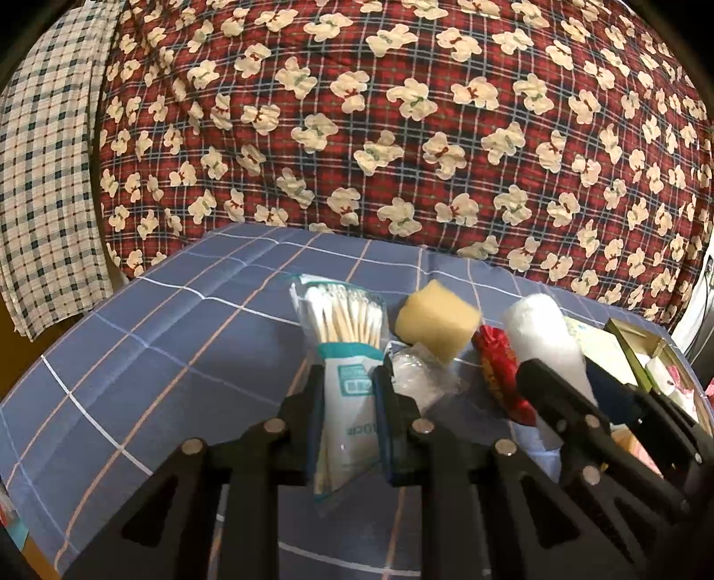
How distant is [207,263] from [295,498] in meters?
0.321

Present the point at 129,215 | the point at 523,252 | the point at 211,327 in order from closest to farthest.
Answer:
the point at 211,327
the point at 523,252
the point at 129,215

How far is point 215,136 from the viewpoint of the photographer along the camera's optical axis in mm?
412

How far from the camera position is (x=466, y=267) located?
42.4 centimetres

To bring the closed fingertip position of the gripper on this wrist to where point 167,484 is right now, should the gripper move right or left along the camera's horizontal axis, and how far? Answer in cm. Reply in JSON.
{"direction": "left", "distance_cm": 4.8}

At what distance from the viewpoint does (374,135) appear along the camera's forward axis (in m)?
0.362

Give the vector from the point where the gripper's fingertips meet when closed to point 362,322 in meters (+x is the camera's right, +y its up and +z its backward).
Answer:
(0.007, 0.026, -0.013)

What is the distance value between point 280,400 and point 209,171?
20.23 inches

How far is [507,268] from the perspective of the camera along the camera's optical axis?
45.7cm

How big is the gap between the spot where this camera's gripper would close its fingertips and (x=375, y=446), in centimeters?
4.5

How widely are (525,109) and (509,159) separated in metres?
0.095

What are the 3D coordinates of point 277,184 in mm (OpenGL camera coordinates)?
(-131, 221, -453)

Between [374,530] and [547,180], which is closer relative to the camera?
[374,530]

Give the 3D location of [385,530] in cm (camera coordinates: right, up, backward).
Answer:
(2.0, -12.3, -11.1)

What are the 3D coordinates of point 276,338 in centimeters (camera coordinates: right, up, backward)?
(-6.6, -3.0, -23.8)

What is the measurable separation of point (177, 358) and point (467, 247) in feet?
1.501

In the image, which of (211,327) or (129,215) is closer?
(211,327)

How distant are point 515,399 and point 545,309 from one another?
8.1 centimetres

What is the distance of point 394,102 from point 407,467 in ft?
1.427

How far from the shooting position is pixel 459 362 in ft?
0.767

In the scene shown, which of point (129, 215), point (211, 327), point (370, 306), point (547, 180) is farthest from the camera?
point (129, 215)

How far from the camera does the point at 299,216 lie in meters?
0.491

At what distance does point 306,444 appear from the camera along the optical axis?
7.3 cm

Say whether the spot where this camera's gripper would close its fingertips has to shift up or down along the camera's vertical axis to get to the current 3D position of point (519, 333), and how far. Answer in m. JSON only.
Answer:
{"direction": "up", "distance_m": 0.020}

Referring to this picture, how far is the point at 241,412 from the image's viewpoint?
6.65 inches

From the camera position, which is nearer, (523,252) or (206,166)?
(523,252)

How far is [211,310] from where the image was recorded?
0.845 ft
